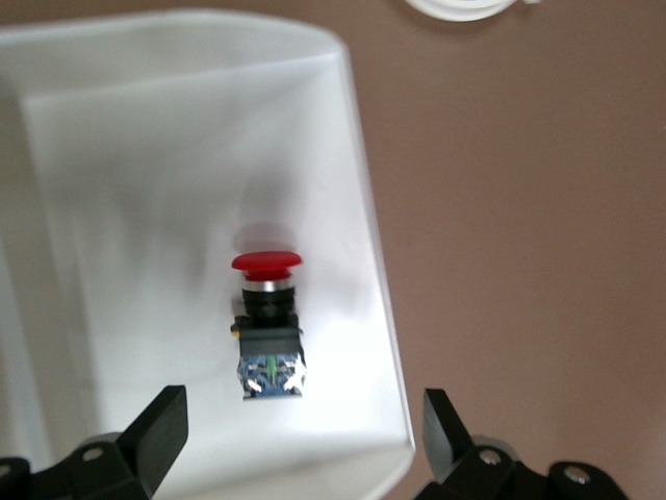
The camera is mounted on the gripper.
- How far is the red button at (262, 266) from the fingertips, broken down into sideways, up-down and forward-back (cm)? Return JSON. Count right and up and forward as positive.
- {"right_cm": -2.7, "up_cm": 4.6, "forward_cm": 5.5}
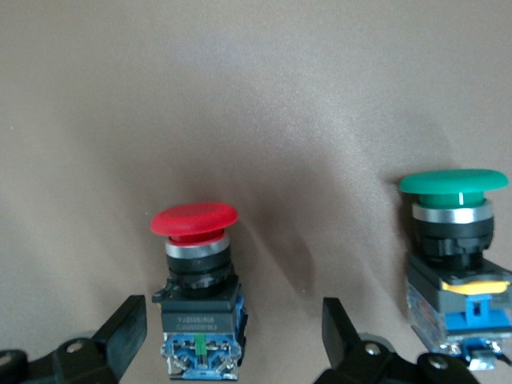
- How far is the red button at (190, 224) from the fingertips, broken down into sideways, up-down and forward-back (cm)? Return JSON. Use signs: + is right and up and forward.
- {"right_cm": -1.7, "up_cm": 5.1, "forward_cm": -3.1}
